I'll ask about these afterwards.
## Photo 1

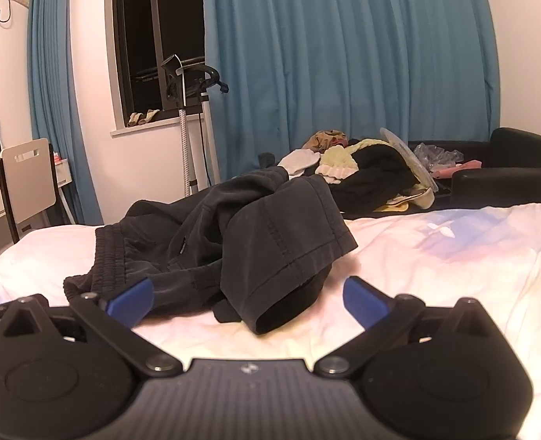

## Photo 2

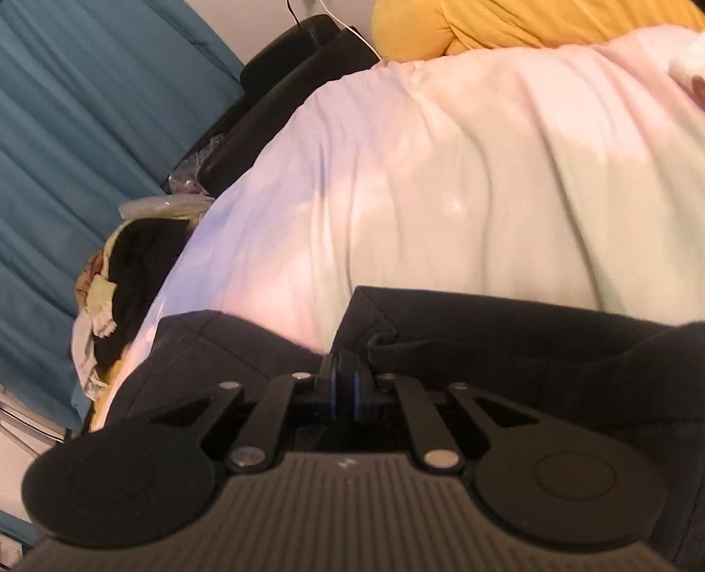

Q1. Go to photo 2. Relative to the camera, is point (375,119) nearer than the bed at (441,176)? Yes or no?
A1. No

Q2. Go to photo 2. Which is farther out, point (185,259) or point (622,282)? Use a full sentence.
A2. In terms of distance to the camera, between point (185,259) and point (622,282) the larger belongs to point (185,259).

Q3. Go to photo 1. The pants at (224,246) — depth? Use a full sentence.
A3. The pants at (224,246) sit 40.7 centimetres from the camera.

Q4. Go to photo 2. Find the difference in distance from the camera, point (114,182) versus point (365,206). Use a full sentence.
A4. The front-to-back separation from point (365,206) back to point (114,182) is 77.7 centimetres.

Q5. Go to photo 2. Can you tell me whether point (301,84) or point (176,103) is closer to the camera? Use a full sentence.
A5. Of point (176,103) and point (301,84), the one nearer the lens is point (301,84).

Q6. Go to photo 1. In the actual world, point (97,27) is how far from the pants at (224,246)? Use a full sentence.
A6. The straight-line distance between point (97,27) and the pants at (224,246) is 188.1 centimetres.

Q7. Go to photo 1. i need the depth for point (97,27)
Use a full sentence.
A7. The camera depth at point (97,27) is 132.8 centimetres.

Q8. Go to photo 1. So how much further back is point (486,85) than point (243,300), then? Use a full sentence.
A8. The range offset of point (486,85) beyond point (243,300) is 88.7 centimetres.

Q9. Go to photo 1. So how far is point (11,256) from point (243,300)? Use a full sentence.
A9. Measured point to point, point (11,256) and point (243,300) are 62.1 centimetres apart.

